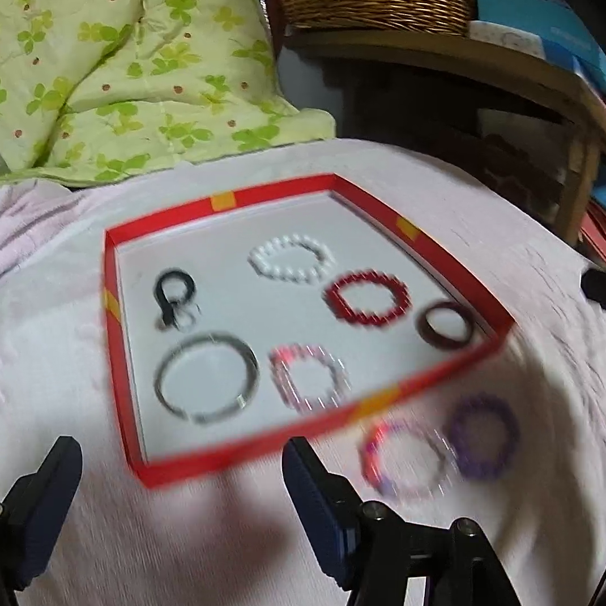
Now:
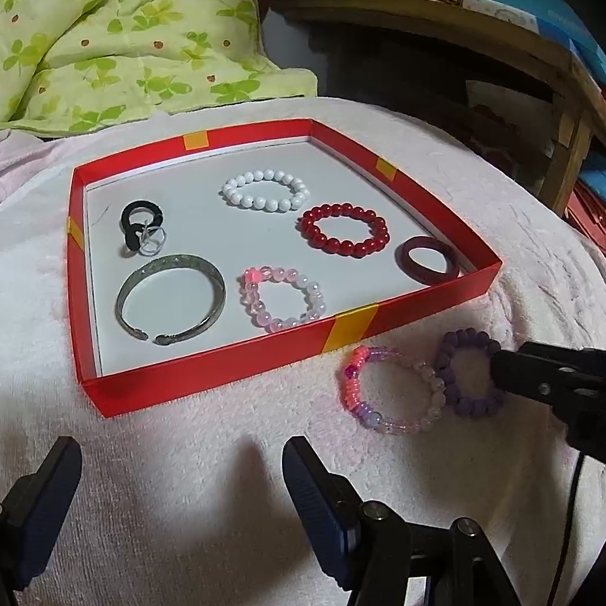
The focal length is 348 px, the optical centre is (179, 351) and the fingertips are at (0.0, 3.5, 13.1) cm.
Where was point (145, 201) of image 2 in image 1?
[178, 270]
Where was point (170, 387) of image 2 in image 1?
[211, 465]
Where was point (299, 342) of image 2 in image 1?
[325, 419]
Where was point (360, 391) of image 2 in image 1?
[379, 463]
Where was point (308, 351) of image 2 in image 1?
[333, 427]
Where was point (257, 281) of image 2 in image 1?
[288, 360]
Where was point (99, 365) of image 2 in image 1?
[143, 443]
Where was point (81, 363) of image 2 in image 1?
[128, 443]
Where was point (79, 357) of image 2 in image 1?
[126, 436]
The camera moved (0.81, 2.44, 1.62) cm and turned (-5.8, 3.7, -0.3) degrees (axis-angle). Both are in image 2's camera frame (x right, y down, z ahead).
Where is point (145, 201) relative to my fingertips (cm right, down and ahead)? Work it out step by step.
In image 1: (178, 270)
Lens distortion: too large to triangulate
Depth by eye ≈ 25.9 cm
Right of the camera ≈ -2.7 cm
Down from the camera ≈ -12.0 cm
Offset = (right, down, depth) − fingertips = (-2.7, -12.0, 25.9) − (0.0, 3.5, 13.1) = (-2.7, -15.5, 12.8) cm
Would the fingertips close on that exact spot? no
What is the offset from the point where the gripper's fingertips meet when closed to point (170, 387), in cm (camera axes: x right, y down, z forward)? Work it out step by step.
In image 1: (211, 465)
Lens distortion: too large to triangulate
Depth by eye ≈ 15.5 cm
Right of the camera = (x − centre x) × depth ÷ focal length = (170 − 179) × 15.5 ÷ 348 = -0.4 cm
Down from the camera = (y − centre y) × depth ÷ focal length = (387 − 351) × 15.5 ÷ 348 = 1.6 cm
Offset = (right, down, depth) − fingertips = (-0.4, 1.6, 15.5) − (0.0, 3.5, 13.1) = (-0.4, -1.9, 2.4) cm
Would the fingertips close on that exact spot? no
